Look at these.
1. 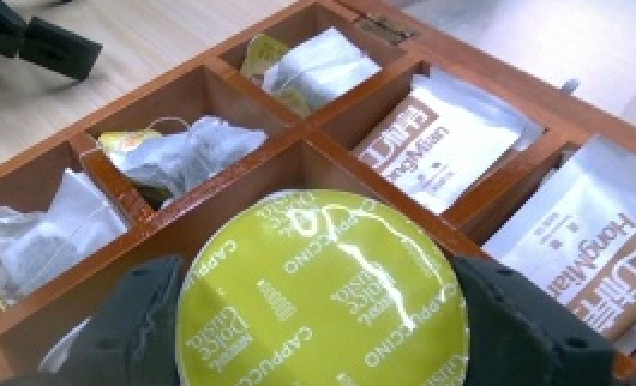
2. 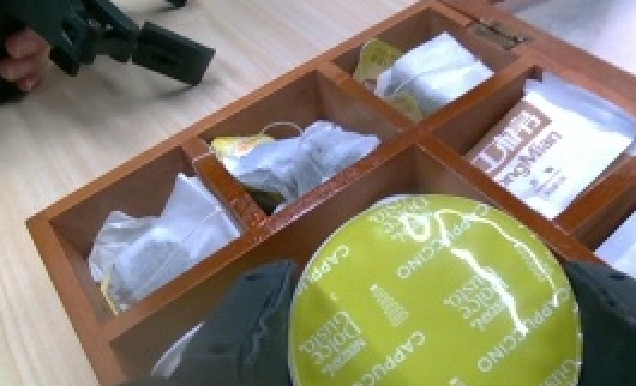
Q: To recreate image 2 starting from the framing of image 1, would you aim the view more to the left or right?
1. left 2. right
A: 1
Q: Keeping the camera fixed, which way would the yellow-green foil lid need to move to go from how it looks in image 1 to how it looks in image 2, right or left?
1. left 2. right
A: 2
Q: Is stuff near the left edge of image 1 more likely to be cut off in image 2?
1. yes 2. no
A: 2
